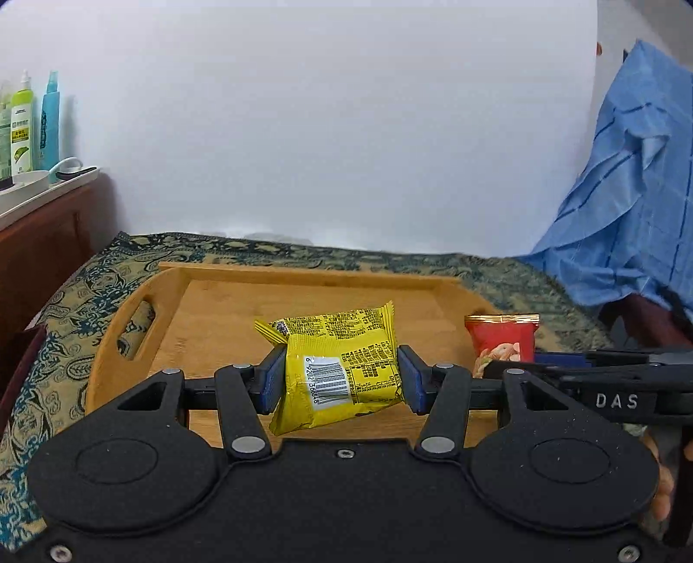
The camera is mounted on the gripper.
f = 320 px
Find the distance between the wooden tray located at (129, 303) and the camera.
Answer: 23.7 centimeters
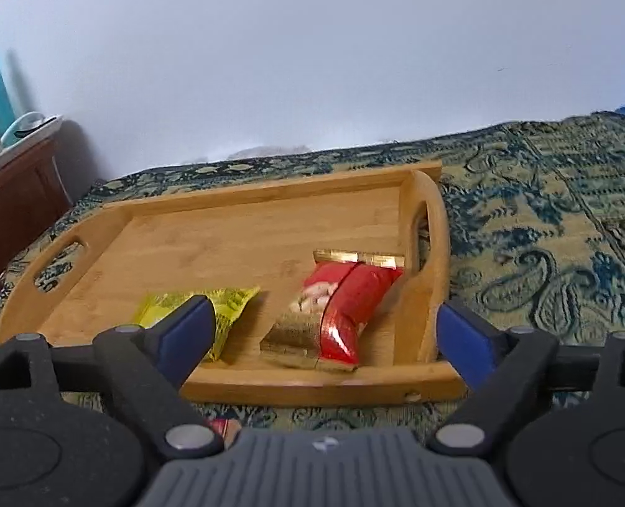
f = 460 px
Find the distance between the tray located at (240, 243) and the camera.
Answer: 40.6 centimeters
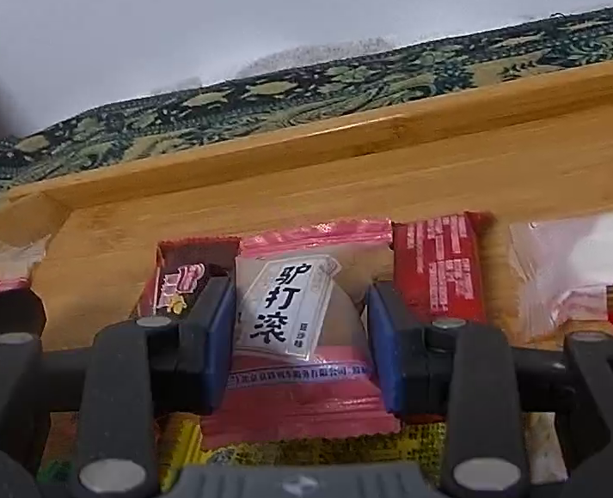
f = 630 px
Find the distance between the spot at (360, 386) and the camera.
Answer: 12.8 centimeters
